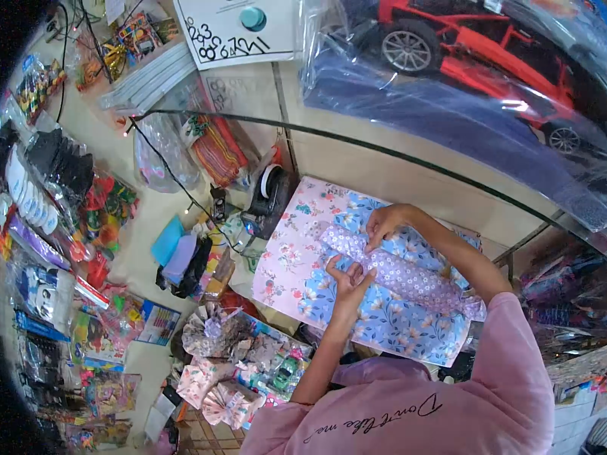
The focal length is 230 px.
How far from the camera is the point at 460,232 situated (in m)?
0.485

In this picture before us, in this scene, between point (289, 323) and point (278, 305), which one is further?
point (289, 323)

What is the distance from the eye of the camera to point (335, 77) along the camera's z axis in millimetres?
107

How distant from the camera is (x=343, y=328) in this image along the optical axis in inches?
14.88

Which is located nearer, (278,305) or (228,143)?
(228,143)

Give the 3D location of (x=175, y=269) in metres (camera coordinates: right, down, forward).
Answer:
(-0.617, 0.200, 0.983)

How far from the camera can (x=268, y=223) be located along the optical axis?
0.537 meters

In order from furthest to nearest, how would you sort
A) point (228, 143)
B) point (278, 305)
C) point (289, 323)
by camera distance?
point (289, 323), point (278, 305), point (228, 143)

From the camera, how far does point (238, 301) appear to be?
1043 mm

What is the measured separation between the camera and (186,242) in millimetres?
1043

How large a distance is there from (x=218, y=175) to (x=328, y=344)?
47.2 cm

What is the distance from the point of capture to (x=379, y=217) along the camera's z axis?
1.567 feet

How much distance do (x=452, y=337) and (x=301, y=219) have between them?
1.485 feet

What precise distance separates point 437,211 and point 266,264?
42.6cm

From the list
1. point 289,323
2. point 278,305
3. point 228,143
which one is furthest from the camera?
point 289,323

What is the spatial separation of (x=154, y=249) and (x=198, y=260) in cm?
23.2

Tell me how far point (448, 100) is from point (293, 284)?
0.465 meters

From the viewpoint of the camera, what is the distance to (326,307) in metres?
0.476

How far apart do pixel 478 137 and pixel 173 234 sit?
3.978ft

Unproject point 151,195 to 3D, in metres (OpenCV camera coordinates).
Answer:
(-0.610, -0.122, 0.778)

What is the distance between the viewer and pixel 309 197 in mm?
589

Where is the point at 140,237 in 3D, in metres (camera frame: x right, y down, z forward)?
(-0.698, 0.043, 0.814)
